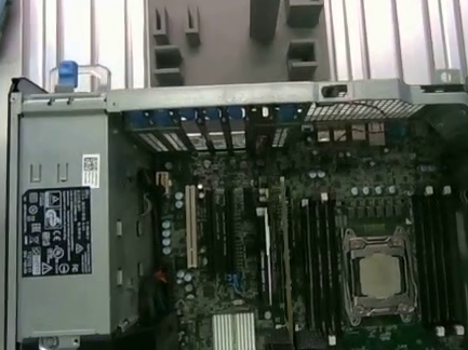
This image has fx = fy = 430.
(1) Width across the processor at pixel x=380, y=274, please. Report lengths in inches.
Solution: Probably around 2in.
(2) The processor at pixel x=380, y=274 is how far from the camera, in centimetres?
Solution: 45cm, roughly.
